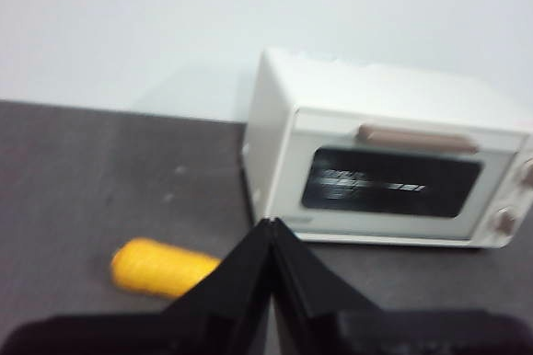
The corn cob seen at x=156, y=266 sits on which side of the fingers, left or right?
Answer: left
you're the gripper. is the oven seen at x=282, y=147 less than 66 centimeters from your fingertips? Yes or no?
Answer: Yes.
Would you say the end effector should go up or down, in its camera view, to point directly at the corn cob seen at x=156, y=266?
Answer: down
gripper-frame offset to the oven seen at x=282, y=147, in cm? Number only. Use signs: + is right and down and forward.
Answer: 1.2, 8.9, 32.4
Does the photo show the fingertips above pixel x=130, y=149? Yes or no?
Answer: No.
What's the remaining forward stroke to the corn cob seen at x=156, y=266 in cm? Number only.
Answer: 25.0
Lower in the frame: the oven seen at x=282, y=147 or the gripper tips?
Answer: The gripper tips.
